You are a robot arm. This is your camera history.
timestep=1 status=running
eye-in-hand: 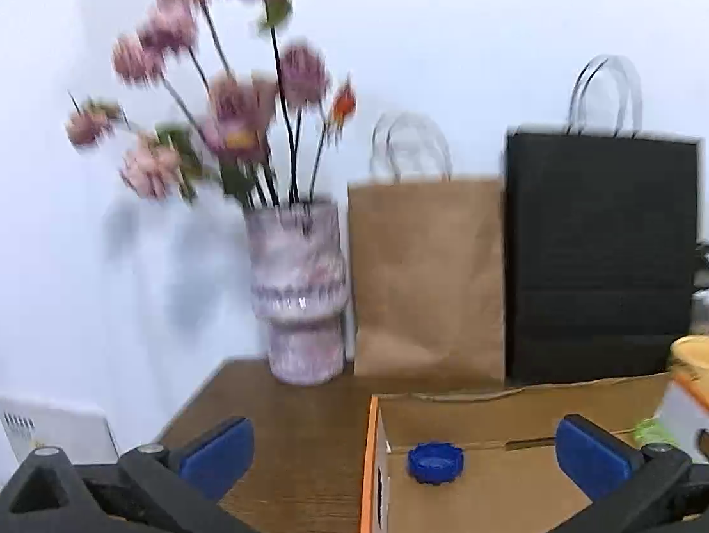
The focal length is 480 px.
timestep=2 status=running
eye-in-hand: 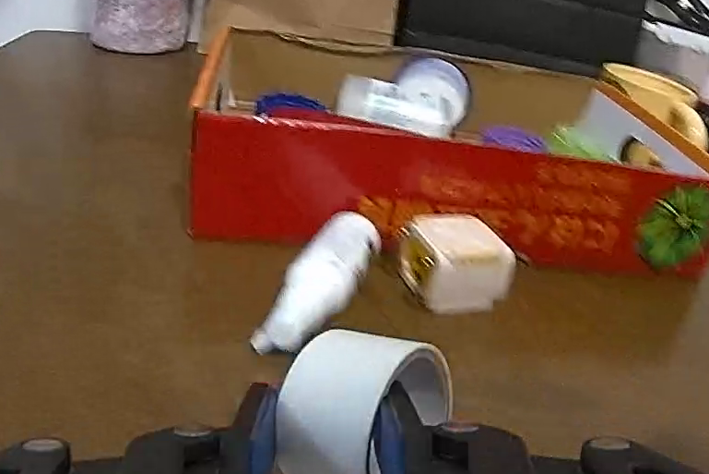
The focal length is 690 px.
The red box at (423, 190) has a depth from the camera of 0.355 m.
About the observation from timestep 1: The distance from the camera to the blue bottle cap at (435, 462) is 0.425 m.
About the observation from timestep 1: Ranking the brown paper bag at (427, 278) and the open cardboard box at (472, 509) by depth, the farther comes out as the brown paper bag.
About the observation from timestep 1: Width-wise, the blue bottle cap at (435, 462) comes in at 0.054 m.
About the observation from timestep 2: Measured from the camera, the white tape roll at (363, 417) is 0.130 m away.
